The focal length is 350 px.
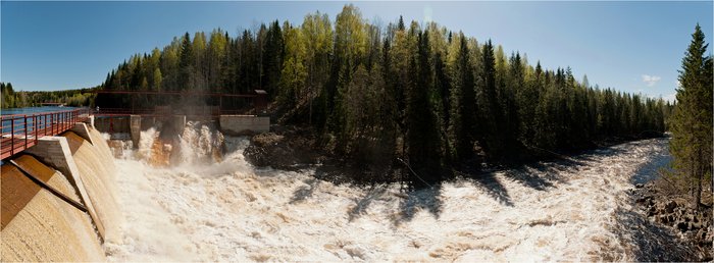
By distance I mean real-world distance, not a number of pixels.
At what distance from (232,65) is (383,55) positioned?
3396 cm

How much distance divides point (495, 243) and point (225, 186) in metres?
17.2

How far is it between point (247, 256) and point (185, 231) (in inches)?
128

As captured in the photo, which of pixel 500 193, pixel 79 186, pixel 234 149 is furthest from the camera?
pixel 234 149

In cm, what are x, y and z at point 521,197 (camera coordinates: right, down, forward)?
(1190, 475, 2561)

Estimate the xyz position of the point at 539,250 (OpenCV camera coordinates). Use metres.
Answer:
(8.49, 5.54, 16.53)

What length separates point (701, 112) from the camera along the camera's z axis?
23.4 m

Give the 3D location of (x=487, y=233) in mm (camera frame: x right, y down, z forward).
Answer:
(6907, 5445, 18828)

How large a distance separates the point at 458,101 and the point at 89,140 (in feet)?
119

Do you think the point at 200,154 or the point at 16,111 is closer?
the point at 200,154

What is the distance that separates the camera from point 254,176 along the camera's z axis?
27422 mm

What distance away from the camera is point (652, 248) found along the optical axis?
54.9ft

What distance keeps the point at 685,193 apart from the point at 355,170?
24909 mm

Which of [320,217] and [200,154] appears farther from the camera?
[200,154]

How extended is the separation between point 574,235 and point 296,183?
18338 millimetres

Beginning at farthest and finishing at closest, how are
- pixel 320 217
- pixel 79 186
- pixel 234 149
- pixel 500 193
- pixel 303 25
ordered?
1. pixel 303 25
2. pixel 234 149
3. pixel 500 193
4. pixel 320 217
5. pixel 79 186

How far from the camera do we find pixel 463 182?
3027 centimetres

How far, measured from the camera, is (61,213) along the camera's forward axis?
11164 millimetres

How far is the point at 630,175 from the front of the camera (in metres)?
32.7

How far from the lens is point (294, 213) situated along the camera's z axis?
851 inches

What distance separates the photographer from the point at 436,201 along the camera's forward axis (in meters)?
25.5

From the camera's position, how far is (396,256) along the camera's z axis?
16.9 meters

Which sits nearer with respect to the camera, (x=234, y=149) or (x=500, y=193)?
(x=500, y=193)
